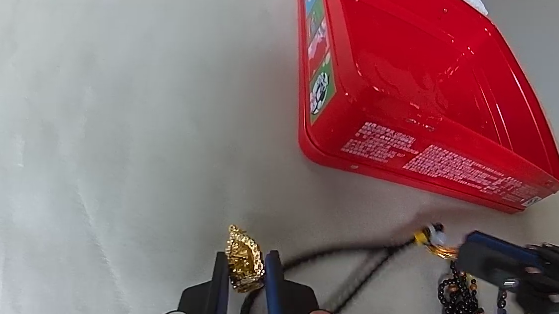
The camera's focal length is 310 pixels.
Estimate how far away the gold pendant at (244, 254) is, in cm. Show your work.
True size ≈ 2.8 cm
Opposite edges: (239, 228), (251, 291)
Apparent size = sqrt((251 - 239)^2 + (291 - 228)^2) = 64 px
Distance = focal length * true size / apparent size = 310 * 2.8 / 64 = 13.6 cm
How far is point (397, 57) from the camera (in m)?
0.25
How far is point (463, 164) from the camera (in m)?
0.15
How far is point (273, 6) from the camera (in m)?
0.23
